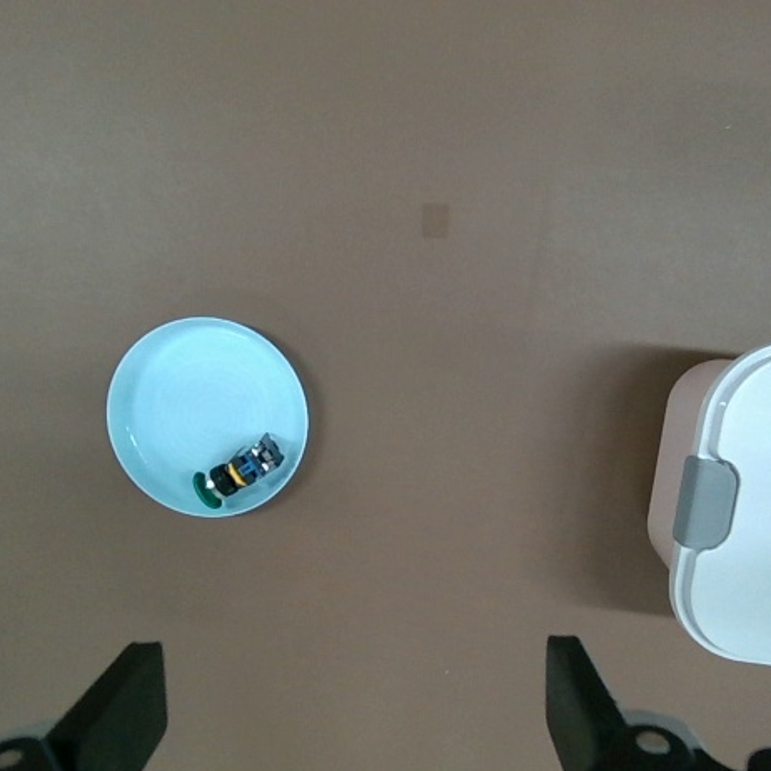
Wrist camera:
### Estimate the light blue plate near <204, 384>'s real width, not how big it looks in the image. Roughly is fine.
I'd say 7 in.

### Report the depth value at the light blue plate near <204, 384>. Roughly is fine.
Around 24 in.

